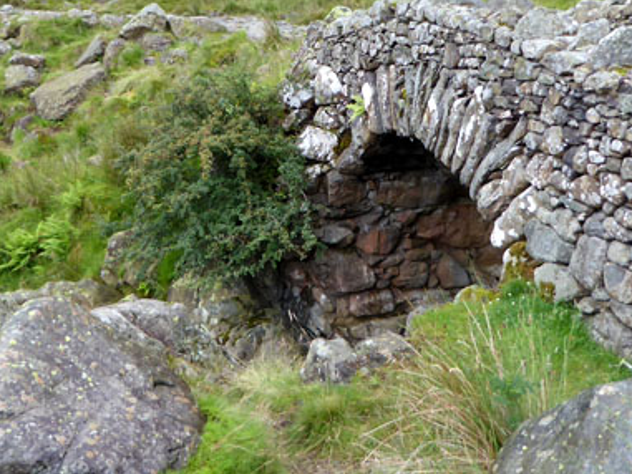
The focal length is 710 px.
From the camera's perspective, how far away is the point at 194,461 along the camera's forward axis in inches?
204

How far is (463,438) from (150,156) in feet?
25.4

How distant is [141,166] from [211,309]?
8.61 ft

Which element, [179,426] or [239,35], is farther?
[239,35]

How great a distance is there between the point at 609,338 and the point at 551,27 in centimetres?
337

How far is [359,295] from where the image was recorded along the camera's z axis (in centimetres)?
1187

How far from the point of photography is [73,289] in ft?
35.7

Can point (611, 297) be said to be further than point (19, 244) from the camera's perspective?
No

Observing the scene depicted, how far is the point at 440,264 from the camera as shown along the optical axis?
1234 centimetres

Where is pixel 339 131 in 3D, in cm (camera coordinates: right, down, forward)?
(36, -168, 1099)

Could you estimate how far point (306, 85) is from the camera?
38.6 feet

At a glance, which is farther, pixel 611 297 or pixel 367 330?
pixel 367 330

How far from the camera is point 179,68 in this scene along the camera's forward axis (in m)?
15.0

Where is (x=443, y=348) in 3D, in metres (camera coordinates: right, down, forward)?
(1.09, 0.93, 6.18)

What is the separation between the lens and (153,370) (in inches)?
233

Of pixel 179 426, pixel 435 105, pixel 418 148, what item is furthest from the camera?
pixel 418 148

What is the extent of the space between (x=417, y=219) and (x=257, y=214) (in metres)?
2.86

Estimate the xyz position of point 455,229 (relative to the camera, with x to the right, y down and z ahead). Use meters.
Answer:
(2.39, -0.16, 12.23)

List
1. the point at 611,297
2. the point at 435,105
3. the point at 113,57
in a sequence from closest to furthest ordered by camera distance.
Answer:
1. the point at 611,297
2. the point at 435,105
3. the point at 113,57

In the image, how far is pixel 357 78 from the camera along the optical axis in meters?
10.6

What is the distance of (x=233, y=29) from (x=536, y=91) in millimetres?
11305

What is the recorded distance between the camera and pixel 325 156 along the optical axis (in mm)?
10988

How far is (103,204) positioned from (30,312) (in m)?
7.46
